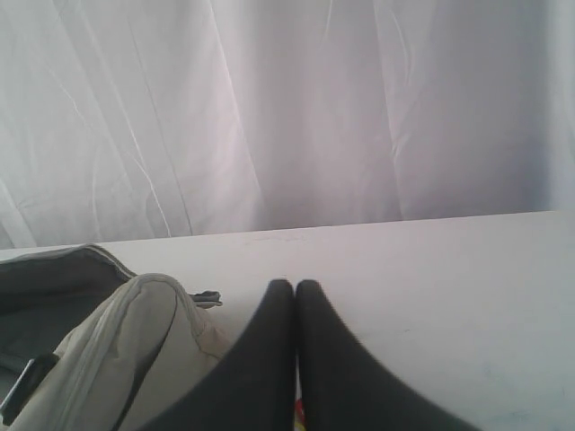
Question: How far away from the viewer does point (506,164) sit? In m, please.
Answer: 0.765

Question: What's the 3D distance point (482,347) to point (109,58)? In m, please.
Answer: 0.718

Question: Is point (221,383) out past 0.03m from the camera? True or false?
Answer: true

